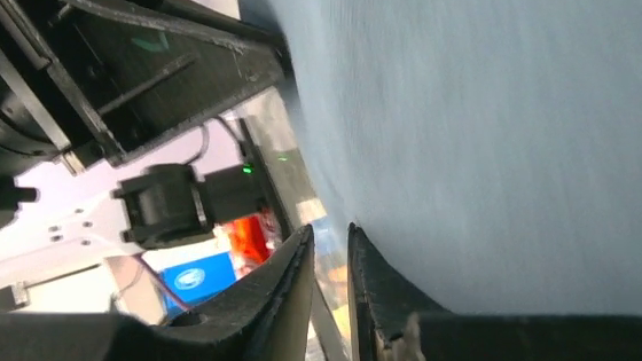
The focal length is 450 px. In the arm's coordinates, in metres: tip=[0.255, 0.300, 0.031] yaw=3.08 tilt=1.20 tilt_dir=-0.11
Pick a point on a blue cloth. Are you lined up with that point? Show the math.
Blue cloth: pixel (495, 96)
Where the gripper would land if lowered vertically: (370, 223)
Error right in the picture ≈ 0.037 m
Error up in the picture ≈ 0.078 m
Picture right, in the arm's axes = (cos(yaw), sin(yaw)) = (cos(3.08), sin(3.08)) = (-0.998, 0.062)
Picture up, in the arm's axes = (-sin(yaw), cos(yaw)) = (-0.062, -0.998)
Move = error right * picture right + error up * picture up = 0.037 * (-0.998, 0.062) + 0.078 * (-0.062, -0.998) = (-0.042, -0.076) m
New position = tip + move = (0.255, 0.300) + (-0.042, -0.076) = (0.213, 0.224) m
Length of the move = sqrt((-0.042)^2 + (-0.076)^2) = 0.087 m
Lined up (within 0.02 m)? 0.087 >= 0.02, so no
